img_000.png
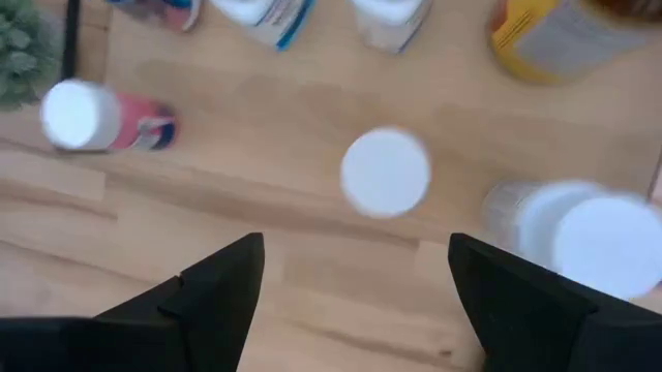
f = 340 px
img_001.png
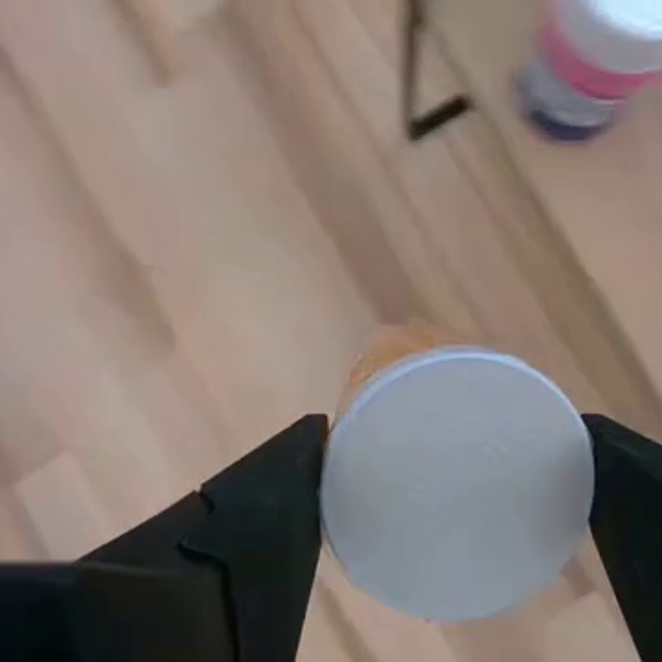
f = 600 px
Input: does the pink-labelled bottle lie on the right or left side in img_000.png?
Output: left
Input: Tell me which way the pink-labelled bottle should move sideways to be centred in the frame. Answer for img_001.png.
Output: left
